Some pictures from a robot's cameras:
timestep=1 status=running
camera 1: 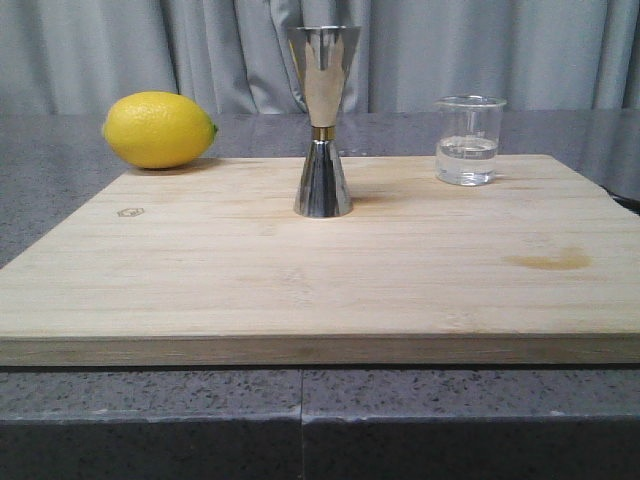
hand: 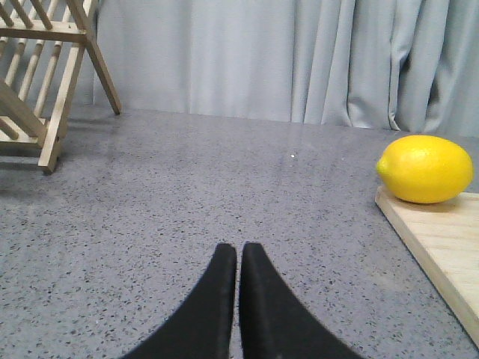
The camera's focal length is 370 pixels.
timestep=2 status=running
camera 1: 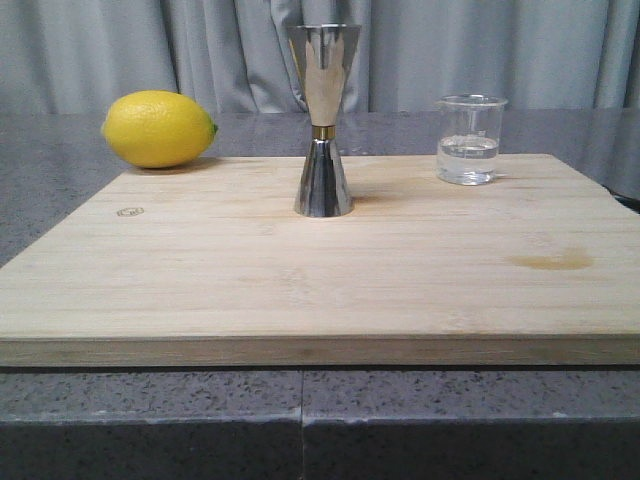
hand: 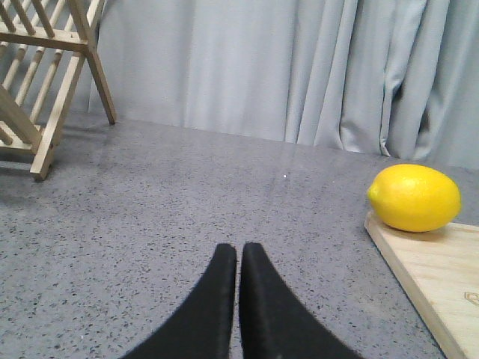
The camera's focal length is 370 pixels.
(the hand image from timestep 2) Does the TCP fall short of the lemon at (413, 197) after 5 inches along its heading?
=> Yes
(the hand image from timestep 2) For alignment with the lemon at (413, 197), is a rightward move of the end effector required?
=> Yes
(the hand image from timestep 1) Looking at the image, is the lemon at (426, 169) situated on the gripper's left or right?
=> right
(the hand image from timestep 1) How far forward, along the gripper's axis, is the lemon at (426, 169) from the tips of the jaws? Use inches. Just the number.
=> 8.1
